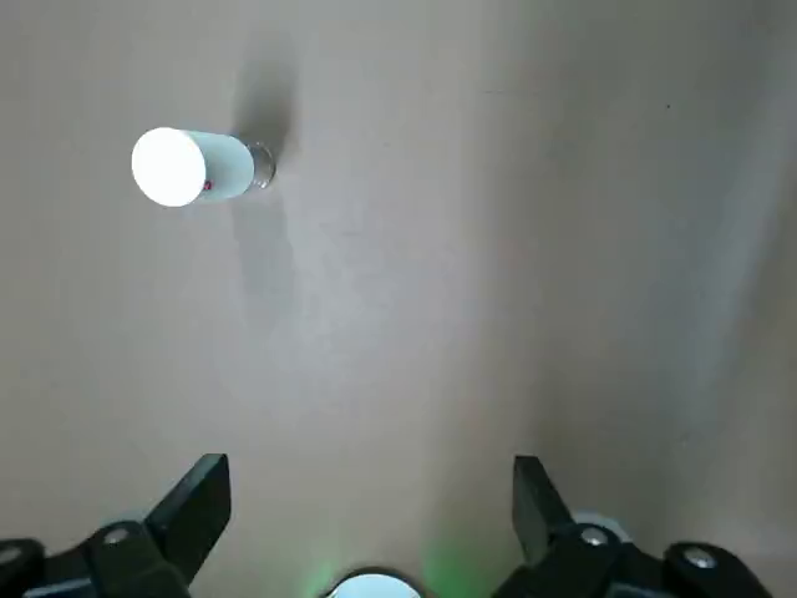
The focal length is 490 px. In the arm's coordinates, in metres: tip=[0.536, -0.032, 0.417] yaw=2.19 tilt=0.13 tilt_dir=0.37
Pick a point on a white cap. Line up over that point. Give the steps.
White cap: pixel (169, 168)
Going straight down, the gripper lands at: (410, 258)
Gap right in the image ~ -0.183 m
Gap up in the image ~ 0.100 m
Image right, in the arm's axes = (cos(yaw), sin(yaw)) = (cos(2.19), sin(2.19)) = (-0.580, 0.814)
Image up, in the arm's axes = (-sin(yaw), cos(yaw)) = (-0.814, -0.580)
Move = gap right * image right + gap up * image up = -0.183 * (-0.580, 0.814) + 0.100 * (-0.814, -0.580) = (0.025, -0.207) m
Goal = tip + move = (0.536, -0.032) + (0.025, -0.207) = (0.561, -0.239) m
Distance to move = sqrt(0.025**2 + (-0.207)**2) = 0.209 m
Lined up before moving (within 0.02 m)? 0.209 >= 0.02, so no
